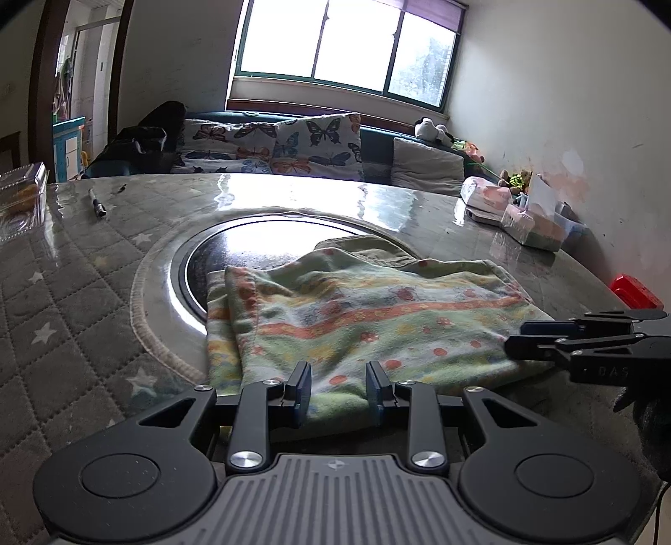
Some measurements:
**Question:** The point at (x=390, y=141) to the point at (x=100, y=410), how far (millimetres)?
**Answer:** 2230

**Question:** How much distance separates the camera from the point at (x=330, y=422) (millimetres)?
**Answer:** 148

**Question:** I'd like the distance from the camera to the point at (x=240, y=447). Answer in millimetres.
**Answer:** 65

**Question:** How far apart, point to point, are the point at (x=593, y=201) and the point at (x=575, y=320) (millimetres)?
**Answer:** 1907

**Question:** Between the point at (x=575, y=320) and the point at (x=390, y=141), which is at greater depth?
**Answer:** point at (x=390, y=141)

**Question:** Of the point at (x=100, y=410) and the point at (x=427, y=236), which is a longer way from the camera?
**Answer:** point at (x=427, y=236)

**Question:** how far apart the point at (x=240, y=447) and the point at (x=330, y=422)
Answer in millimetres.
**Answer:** 90

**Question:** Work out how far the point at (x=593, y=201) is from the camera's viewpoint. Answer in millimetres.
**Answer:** 1388

